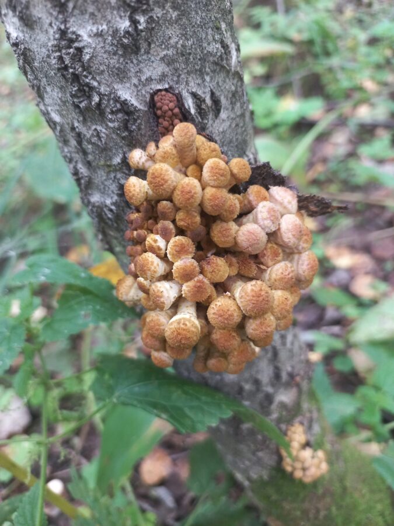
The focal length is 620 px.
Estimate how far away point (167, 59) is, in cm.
25.0
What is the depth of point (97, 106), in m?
0.253
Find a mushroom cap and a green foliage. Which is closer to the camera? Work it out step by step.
Mushroom cap: pixel (224, 312), depth ≈ 25.4 cm
Green foliage: pixel (171, 397), depth ≈ 30.2 cm
Compare the depths: 25.4 < 30.2
Answer: mushroom cap
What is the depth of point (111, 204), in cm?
28.9
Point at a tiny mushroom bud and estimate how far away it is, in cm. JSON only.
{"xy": [183, 326], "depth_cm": 25.2}
